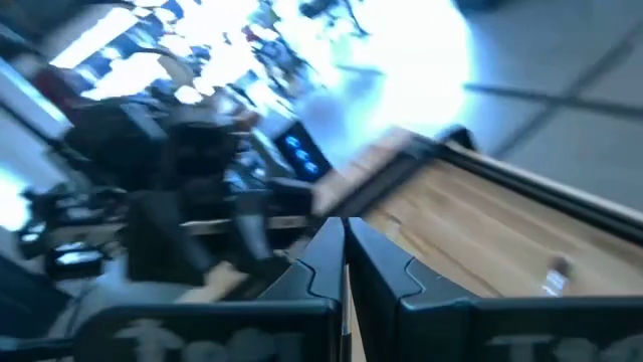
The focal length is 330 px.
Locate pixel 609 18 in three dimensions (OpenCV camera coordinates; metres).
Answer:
(1.793, -0.981, 2.002)

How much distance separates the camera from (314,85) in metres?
3.922

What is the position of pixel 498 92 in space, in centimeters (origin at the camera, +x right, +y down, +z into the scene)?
(114.0, -54.4, 206.1)

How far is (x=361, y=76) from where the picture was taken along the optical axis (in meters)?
3.421

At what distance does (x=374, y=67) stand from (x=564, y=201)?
324.8 cm

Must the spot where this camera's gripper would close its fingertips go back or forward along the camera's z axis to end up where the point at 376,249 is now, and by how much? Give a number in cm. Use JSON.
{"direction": "back", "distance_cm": 2.9}

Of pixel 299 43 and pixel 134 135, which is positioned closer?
pixel 134 135

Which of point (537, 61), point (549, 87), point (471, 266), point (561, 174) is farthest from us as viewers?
point (537, 61)

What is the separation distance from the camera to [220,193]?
0.248 m

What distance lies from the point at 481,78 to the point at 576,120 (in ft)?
2.626

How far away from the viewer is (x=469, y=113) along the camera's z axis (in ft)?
6.755

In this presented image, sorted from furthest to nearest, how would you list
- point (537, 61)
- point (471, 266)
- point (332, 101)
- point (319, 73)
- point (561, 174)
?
point (319, 73), point (332, 101), point (537, 61), point (561, 174), point (471, 266)

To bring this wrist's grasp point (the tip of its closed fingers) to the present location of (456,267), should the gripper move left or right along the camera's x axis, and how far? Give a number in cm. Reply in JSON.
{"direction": "right", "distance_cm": 17.5}

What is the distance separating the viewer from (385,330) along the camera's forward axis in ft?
0.223

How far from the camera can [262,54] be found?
394.5 cm

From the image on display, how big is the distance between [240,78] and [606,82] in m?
3.376

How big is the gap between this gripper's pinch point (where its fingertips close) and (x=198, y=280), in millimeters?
99

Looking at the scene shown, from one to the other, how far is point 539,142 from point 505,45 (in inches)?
46.07

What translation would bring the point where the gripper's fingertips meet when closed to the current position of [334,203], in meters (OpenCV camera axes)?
(0.019, 0.033, 0.546)

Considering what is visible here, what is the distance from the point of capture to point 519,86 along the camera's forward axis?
1979 millimetres

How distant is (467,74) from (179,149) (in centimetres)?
255.9

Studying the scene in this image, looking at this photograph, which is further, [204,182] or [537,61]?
[537,61]

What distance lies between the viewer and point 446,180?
0.562m

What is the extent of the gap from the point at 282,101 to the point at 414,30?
1.664 m

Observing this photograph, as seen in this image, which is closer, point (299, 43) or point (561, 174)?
point (561, 174)

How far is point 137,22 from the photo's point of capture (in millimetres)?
3657

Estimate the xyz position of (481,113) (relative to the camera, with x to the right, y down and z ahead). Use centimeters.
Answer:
(99.6, -39.6, 199.4)
